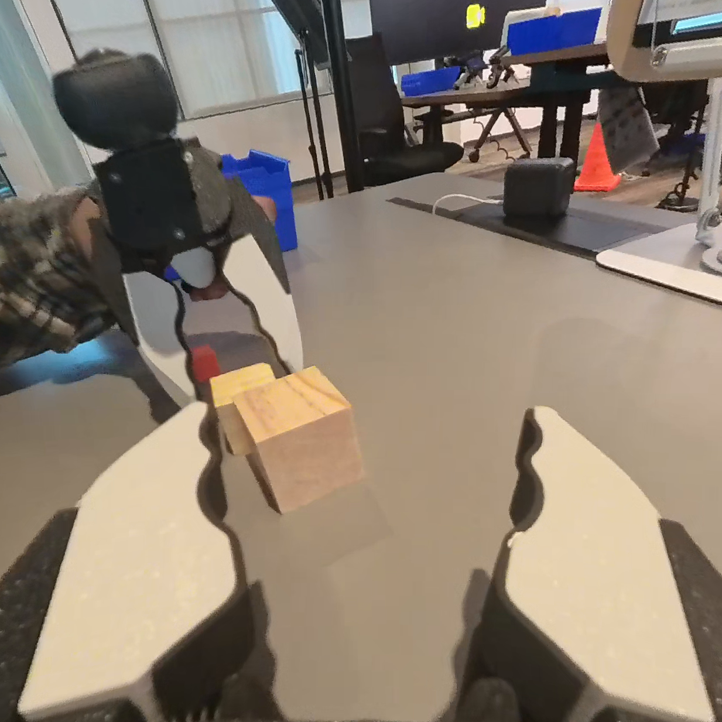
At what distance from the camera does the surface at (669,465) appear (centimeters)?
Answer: Around 23.3 centimeters.
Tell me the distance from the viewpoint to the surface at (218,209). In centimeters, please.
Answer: Around 29.1 centimeters.
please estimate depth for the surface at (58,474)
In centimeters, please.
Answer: Around 30.2 centimeters.
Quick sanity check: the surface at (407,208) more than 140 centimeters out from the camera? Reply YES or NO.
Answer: NO.
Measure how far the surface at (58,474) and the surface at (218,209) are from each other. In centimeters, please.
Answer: Around 19.6 centimeters.
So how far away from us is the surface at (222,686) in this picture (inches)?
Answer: Around 2.5 inches.
